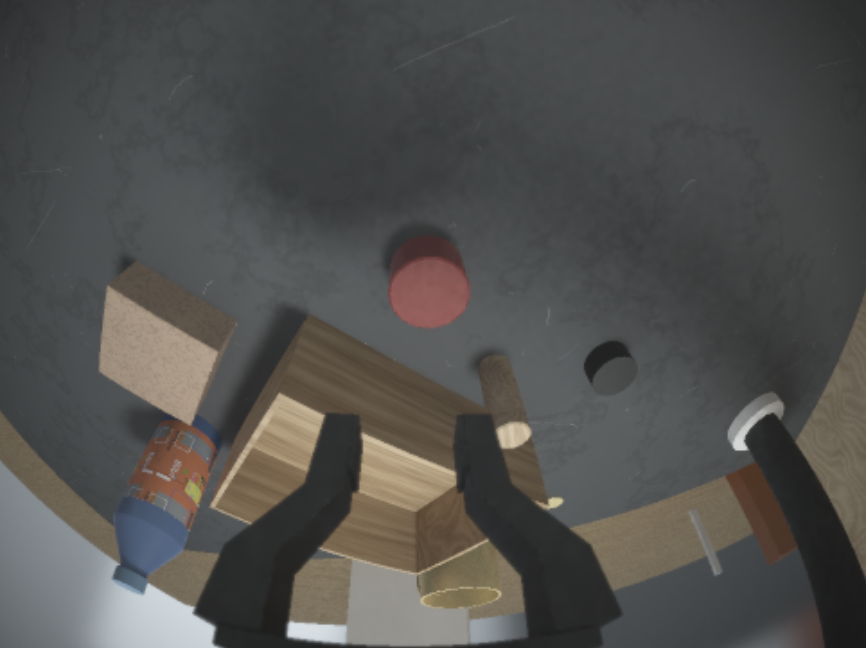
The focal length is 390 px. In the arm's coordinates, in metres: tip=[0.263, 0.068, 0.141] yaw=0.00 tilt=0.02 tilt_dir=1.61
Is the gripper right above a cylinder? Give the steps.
Cylinder: pixel (428, 282)
Spot straight below the gripper: (408, 275)
Gap right in the image: about 0.011 m
Gap up in the image: about -0.005 m
Image right, in the arm's axes = (cos(yaw), sin(yaw)) = (cos(0.00), sin(0.00)) = (1.000, 0.000)
Image up, in the arm's axes = (-sin(yaw), cos(yaw)) = (0.000, 1.000)
Move = gap right * image right + gap up * image up = 0.011 * (1.000, 0.000) + (-0.005) * (0.000, 1.000) = (0.011, -0.005) m
New position = tip + move = (0.263, 0.068) + (0.011, -0.005) = (0.274, 0.063) m
Distance to move = sqrt(0.011^2 + (-0.005)^2) = 0.012 m
Lined up (within 0.02 m)? 0.012 < 0.02, so yes
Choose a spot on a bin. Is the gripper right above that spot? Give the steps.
Bin: pixel (394, 415)
Spot straight below the gripper: (408, 275)
Gap right in the image: about -0.009 m
Gap up in the image: about -0.091 m
Image right, in the arm's axes = (cos(yaw), sin(yaw)) = (cos(0.00), sin(0.00)) = (1.000, 0.000)
Image up, in the arm's axes = (-sin(yaw), cos(yaw)) = (0.000, 1.000)
Move = gap right * image right + gap up * image up = -0.009 * (1.000, 0.000) + (-0.091) * (0.000, 1.000) = (-0.009, -0.091) m
New position = tip + move = (0.263, 0.068) + (-0.009, -0.091) = (0.254, -0.023) m
Distance to move = sqrt((-0.009)^2 + (-0.091)^2) = 0.091 m
Lined up (within 0.02 m)? 0.091 >= 0.02, so no
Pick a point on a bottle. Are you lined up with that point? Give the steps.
Bottle: pixel (162, 498)
Spot straight below the gripper: (408, 275)
Gap right in the image: about -0.204 m
Gap up in the image: about -0.166 m
Image right, in the arm's axes = (cos(yaw), sin(yaw)) = (cos(0.00), sin(0.00)) = (1.000, 0.000)
Image up, in the arm's axes = (-sin(yaw), cos(yaw)) = (0.000, 1.000)
Move = gap right * image right + gap up * image up = -0.204 * (1.000, 0.000) + (-0.166) * (0.000, 1.000) = (-0.204, -0.166) m
New position = tip + move = (0.263, 0.068) + (-0.204, -0.166) = (0.059, -0.098) m
Distance to move = sqrt((-0.204)^2 + (-0.166)^2) = 0.263 m
Lined up (within 0.02 m)? 0.263 >= 0.02, so no
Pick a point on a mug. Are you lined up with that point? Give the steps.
Mug: pixel (462, 575)
Spot straight below the gripper: (408, 275)
Gap right in the image: about 0.055 m
Gap up in the image: about -0.308 m
Image right, in the arm's axes = (cos(yaw), sin(yaw)) = (cos(0.00), sin(0.00)) = (1.000, 0.000)
Image up, in the arm's axes = (-sin(yaw), cos(yaw)) = (0.000, 1.000)
Move = gap right * image right + gap up * image up = 0.055 * (1.000, 0.000) + (-0.308) * (0.000, 1.000) = (0.055, -0.308) m
New position = tip + move = (0.263, 0.068) + (0.055, -0.308) = (0.318, -0.240) m
Distance to move = sqrt(0.055^2 + (-0.308)^2) = 0.313 m
Lined up (within 0.02 m)? 0.313 >= 0.02, so no
